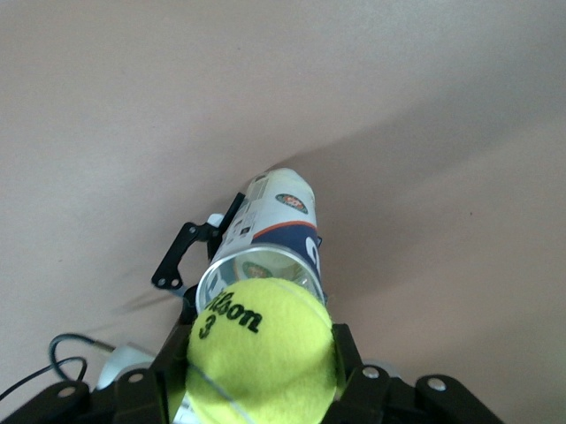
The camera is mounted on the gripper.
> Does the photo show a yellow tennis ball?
Yes.
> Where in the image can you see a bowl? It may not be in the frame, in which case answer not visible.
not visible
